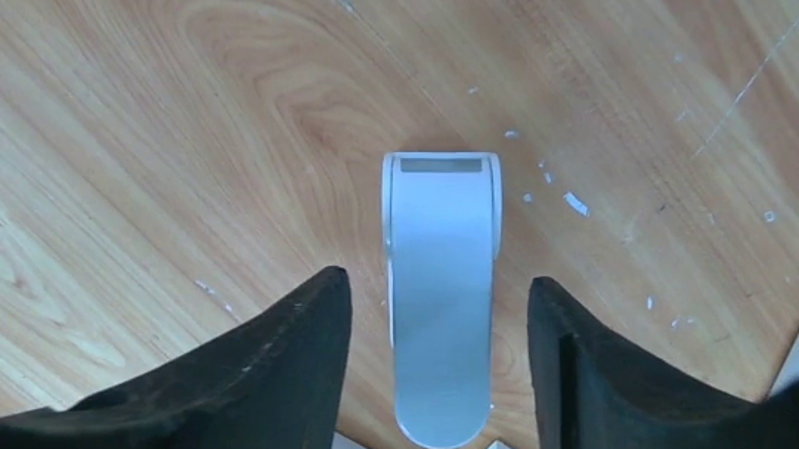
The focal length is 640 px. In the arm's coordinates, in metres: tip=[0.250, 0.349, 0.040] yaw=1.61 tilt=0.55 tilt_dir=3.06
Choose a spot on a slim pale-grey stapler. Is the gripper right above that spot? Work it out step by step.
Slim pale-grey stapler: pixel (440, 352)
Where the gripper would land: (436, 284)
Gap right in the picture ≈ 0.001 m
Gap up in the picture ≈ -0.011 m
Picture right, in the arm's axes = (cos(yaw), sin(yaw)) = (cos(1.61), sin(1.61)) = (-0.039, 0.999)
Picture up, in the arm's axes = (-sin(yaw), cos(yaw)) = (-0.999, -0.039)
Move = gap right × picture right + gap up × picture up = 0.001 × (-0.039, 0.999) + (-0.011) × (-0.999, -0.039) = (0.011, 0.001) m
Goal = tip + move = (0.250, 0.349) + (0.011, 0.001) = (0.261, 0.350) m
Distance to move = √(0.011² + 0.001²) = 0.011 m
Lined up (within 0.02 m)? 0.011 < 0.02, so yes
